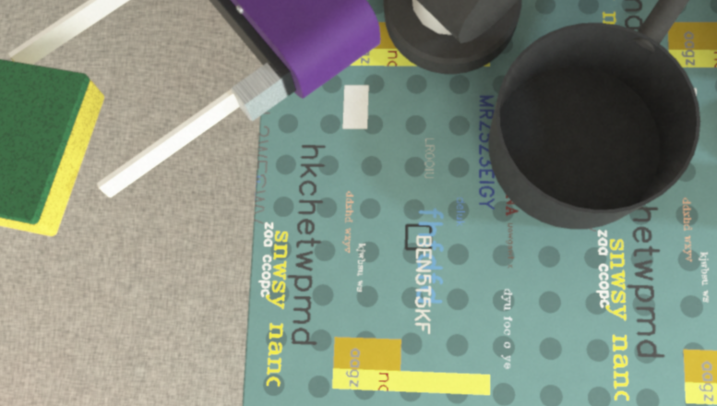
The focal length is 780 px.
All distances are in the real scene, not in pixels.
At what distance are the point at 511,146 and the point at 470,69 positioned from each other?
0.285ft

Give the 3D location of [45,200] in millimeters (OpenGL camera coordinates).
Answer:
(-166, 1, -409)

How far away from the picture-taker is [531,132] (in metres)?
0.76

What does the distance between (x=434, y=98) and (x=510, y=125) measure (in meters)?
0.08

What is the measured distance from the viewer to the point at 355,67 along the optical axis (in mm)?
788

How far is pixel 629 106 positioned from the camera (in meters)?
0.76

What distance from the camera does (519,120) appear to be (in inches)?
29.99

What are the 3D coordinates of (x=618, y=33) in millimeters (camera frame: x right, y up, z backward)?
(229, 149, -687)

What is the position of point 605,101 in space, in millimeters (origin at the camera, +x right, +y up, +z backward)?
(241, 98, -760)

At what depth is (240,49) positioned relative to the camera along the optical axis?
1.74 metres

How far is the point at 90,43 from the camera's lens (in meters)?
1.77

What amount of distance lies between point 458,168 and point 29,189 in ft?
1.46

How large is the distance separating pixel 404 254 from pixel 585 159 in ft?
0.64

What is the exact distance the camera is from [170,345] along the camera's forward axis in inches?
63.85

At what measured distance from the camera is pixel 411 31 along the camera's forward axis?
75.5cm

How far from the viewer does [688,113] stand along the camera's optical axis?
675 mm

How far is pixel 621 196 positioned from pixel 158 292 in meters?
1.15

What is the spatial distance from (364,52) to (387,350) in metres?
0.36
